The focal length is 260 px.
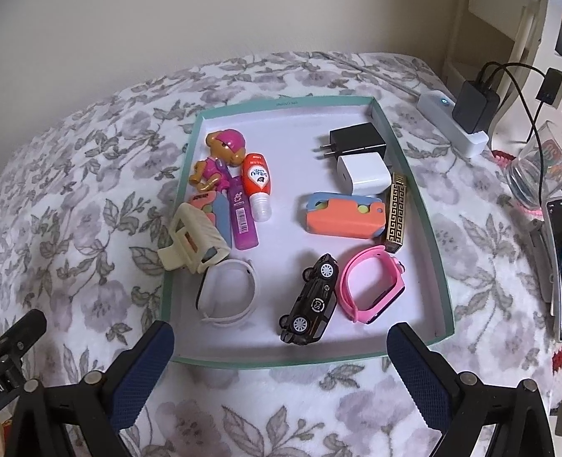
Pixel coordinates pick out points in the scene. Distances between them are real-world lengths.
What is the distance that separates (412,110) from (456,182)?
136mm

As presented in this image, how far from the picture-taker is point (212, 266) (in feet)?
0.634

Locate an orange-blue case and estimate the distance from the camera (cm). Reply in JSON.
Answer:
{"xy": [343, 218], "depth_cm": 21.4}

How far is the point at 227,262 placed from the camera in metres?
0.204

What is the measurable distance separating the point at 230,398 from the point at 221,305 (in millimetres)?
80

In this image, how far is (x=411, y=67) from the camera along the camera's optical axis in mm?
390

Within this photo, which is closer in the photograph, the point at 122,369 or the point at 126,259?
the point at 122,369

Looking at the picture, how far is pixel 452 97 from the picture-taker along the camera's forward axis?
1.126 ft

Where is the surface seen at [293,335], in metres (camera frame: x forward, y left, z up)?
(0.163, -0.008, -0.071)

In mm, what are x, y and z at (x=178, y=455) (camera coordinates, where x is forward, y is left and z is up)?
(143, 88, -191)

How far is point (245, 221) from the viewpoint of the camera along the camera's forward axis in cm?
23.3

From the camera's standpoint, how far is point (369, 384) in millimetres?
167

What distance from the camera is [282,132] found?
303mm

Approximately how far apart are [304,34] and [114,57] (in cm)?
42.0

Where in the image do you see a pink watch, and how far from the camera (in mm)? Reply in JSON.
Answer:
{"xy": [372, 283], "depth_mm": 205}

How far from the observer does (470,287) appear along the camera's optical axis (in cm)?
19.4

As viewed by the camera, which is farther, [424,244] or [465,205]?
[465,205]

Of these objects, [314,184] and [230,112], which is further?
[230,112]

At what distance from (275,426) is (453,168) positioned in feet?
1.097

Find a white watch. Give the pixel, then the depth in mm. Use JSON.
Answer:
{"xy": [228, 292], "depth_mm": 214}

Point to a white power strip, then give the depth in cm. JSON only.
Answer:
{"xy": [452, 122], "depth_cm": 26.9}

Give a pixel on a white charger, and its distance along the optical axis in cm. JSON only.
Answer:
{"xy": [364, 174], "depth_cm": 22.7}

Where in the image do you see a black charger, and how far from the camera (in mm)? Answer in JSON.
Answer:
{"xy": [355, 140], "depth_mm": 250}
